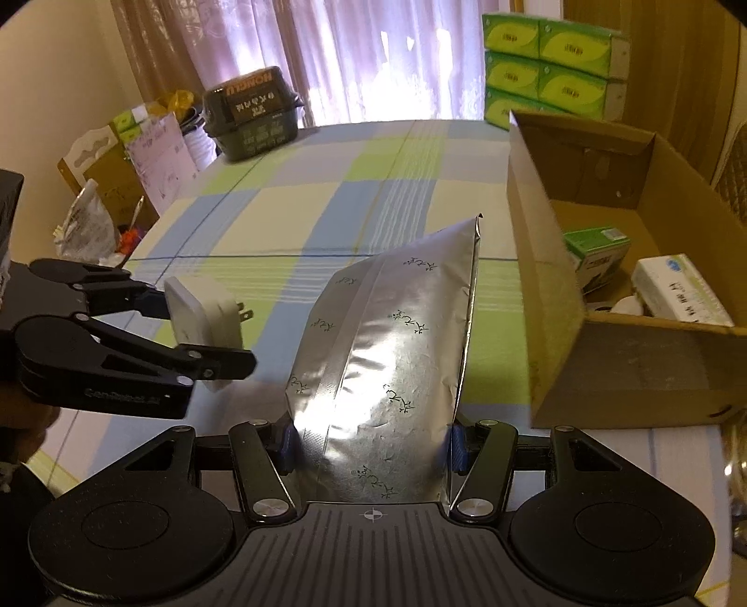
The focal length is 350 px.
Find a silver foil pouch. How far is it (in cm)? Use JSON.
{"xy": [374, 384], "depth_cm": 11.1}
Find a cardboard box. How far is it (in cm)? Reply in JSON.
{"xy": [600, 370], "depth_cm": 16.9}
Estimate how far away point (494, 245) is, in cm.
38.0
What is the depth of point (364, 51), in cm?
118.5
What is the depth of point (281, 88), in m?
0.578
